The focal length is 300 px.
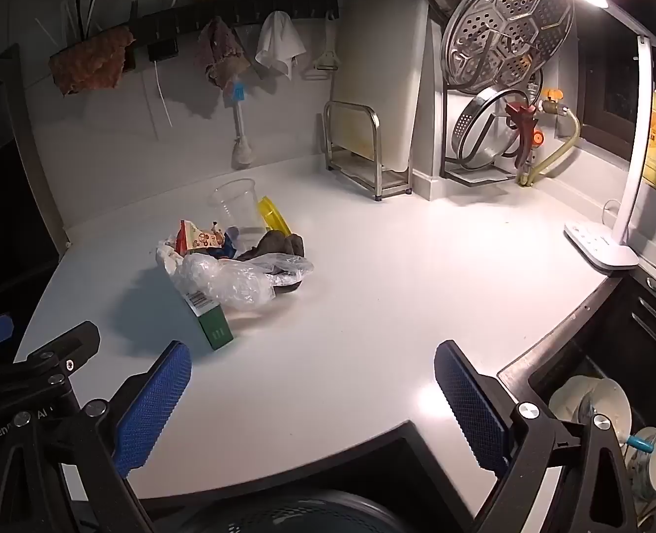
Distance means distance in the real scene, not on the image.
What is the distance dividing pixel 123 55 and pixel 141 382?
577 mm

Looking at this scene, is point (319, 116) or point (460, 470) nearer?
point (460, 470)

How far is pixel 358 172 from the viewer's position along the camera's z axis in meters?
0.597

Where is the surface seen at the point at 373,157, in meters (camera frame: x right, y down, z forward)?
(0.082, -0.193, 0.509)

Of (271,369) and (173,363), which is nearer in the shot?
(173,363)

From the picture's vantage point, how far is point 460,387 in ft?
0.282

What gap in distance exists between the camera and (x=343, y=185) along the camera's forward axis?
0.604 metres

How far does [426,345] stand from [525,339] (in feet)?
0.374

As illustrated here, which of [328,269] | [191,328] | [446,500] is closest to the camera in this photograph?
[446,500]

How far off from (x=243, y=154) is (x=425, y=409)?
0.583m

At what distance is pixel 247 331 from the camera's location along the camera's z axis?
0.302m

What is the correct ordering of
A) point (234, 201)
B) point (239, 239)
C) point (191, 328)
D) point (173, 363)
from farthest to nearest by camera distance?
point (239, 239) > point (234, 201) > point (191, 328) > point (173, 363)

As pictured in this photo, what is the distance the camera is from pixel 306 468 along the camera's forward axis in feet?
0.635

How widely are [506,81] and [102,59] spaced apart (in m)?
0.720

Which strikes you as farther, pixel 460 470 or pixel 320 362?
pixel 320 362

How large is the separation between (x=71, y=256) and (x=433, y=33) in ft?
2.617

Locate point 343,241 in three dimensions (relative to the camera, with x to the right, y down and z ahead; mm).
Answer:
(22, -35, 430)

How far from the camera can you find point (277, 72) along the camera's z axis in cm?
50.3

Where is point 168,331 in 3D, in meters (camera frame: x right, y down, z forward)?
(-0.180, 0.074, 0.303)

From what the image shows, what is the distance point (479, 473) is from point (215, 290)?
0.880 feet

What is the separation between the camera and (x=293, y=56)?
0.503m

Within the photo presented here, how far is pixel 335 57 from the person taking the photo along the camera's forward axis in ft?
1.701

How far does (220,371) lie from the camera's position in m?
0.261
